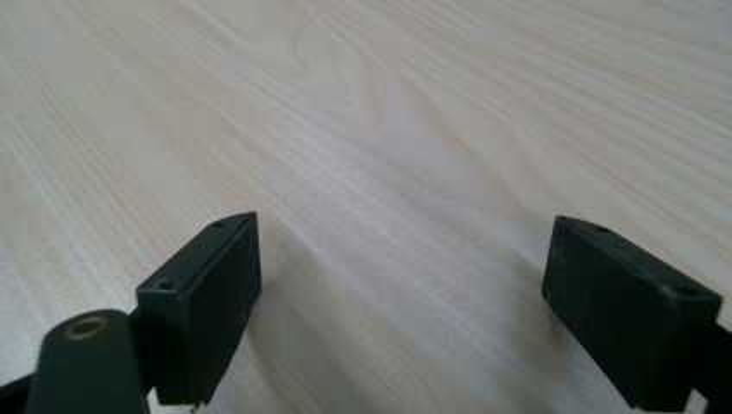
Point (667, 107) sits 13.7 cm from the camera.
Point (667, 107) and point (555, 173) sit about 5.7 cm from each other.
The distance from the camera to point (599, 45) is 15.3 cm.
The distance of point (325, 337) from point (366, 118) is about 7.6 cm.
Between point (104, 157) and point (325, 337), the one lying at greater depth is point (104, 157).
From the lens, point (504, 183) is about 12.1 cm away.
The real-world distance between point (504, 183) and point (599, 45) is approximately 8.5 cm.
